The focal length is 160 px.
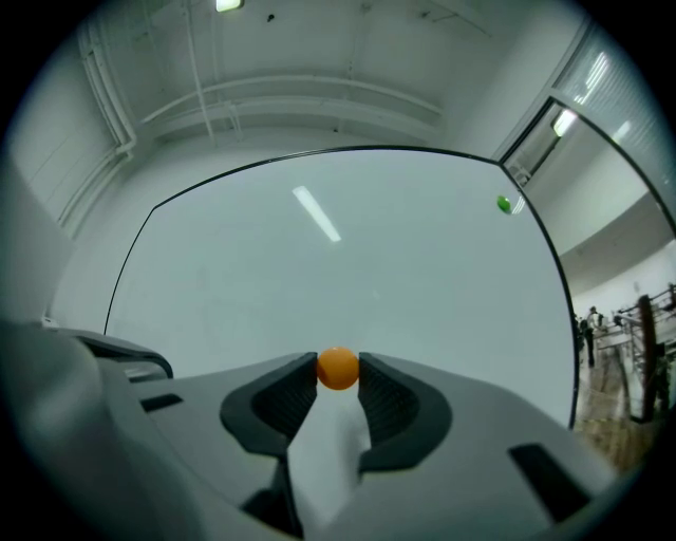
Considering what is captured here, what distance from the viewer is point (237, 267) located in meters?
0.204

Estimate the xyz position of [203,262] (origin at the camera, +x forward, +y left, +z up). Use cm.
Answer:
(21.8, 22.6, 1.3)

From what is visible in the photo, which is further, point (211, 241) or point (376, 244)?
point (211, 241)

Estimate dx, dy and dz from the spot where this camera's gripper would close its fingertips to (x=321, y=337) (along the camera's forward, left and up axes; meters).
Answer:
(0.048, 0.011, -0.016)

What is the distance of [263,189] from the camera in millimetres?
268

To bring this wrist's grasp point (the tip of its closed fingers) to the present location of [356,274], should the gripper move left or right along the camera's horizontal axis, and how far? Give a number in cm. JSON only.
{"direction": "right", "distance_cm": 2.6}

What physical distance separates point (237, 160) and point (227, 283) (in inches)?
63.16

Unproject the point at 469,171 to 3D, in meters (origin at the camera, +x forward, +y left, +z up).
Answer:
(0.231, -0.255, 0.194)

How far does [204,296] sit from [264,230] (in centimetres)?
13.4

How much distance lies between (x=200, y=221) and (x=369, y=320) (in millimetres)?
377

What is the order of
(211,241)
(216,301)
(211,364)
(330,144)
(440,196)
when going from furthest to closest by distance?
(330,144), (211,241), (440,196), (216,301), (211,364)

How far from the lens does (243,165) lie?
112.4cm

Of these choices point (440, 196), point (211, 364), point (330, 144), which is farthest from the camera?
point (330, 144)

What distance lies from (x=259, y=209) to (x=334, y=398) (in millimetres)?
287

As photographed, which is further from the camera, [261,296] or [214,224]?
[214,224]

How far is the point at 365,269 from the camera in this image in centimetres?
17.9

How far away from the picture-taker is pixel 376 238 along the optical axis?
0.635ft

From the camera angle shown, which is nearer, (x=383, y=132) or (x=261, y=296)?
(x=261, y=296)

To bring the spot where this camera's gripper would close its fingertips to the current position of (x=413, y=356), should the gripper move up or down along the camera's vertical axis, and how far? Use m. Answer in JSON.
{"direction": "down", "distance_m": 0.031}

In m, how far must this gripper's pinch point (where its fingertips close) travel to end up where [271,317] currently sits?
0.094

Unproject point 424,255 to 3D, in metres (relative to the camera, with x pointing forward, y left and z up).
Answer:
(0.177, -0.101, 0.018)

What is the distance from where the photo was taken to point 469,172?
230 millimetres

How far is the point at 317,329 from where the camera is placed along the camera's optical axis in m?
0.159

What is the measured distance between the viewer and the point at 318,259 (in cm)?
19.2

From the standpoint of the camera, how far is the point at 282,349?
0.154 metres

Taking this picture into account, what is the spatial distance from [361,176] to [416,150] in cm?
15.7

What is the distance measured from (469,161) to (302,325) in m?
0.443
